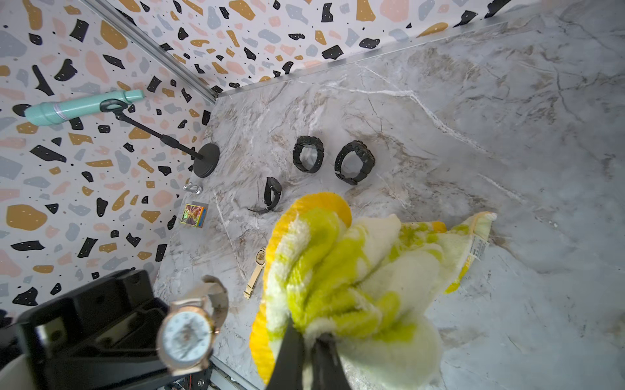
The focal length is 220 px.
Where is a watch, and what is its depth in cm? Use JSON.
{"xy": [189, 327], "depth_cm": 12.7}
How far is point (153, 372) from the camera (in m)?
0.138
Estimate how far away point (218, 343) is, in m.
0.500
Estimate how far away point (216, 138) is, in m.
0.759
